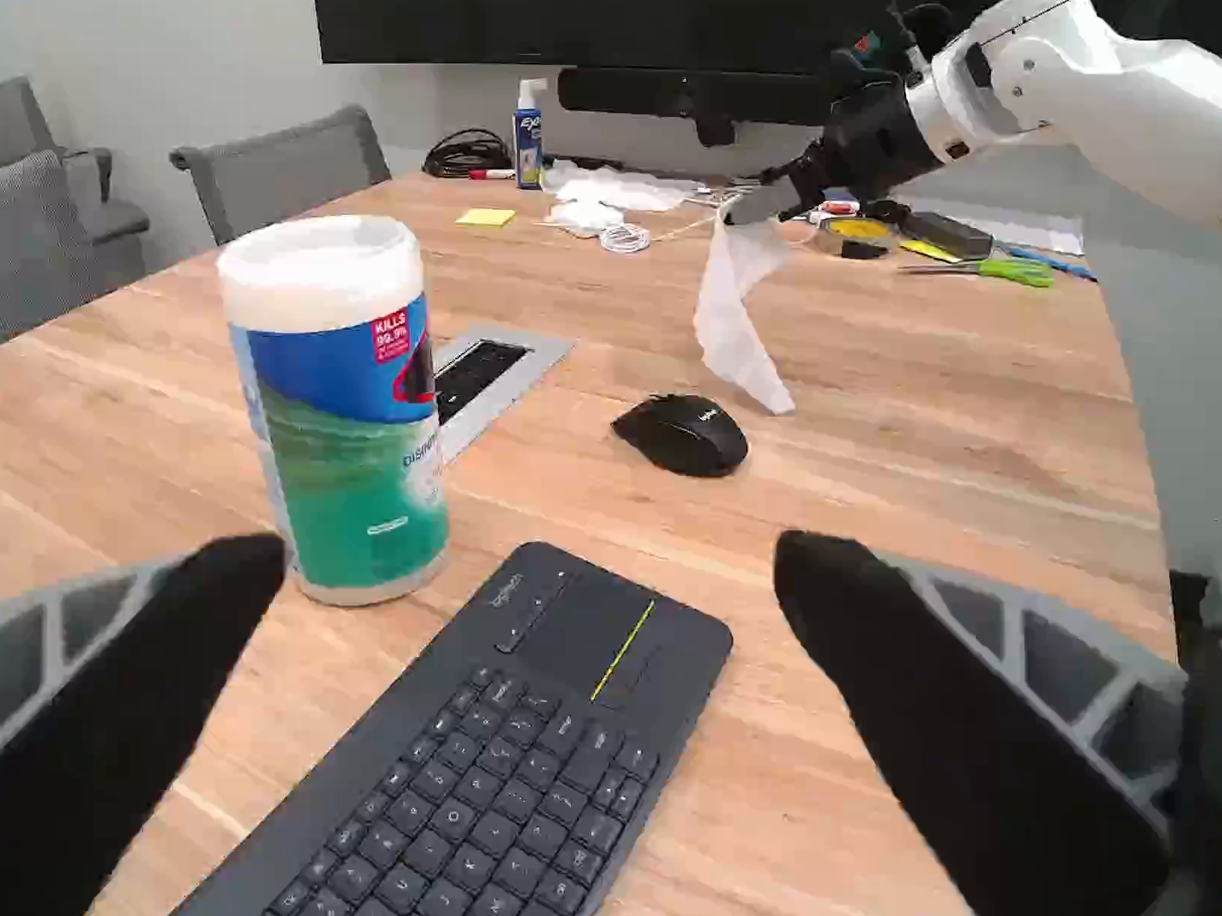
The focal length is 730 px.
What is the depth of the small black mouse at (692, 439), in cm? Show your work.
Physical size ≈ 8.2 cm
Opposite edges: (644, 401), (731, 470)
Size in pixels = √((731 − 644)² + (470 − 401)²) = 111 px
Distance = focal length × physical size ÷ size in pixels = 730 × 8.2 ÷ 111 = 53.9 cm
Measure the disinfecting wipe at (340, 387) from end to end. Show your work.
Physical size ≈ 22.5 cm
Opposite edges: (311, 218), (377, 600)
Size in pixels = √((377 − 311)² + (600 − 218)²) = 388 px
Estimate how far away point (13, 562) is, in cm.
46.7
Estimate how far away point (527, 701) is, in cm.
35.2
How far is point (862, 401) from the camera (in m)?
0.63
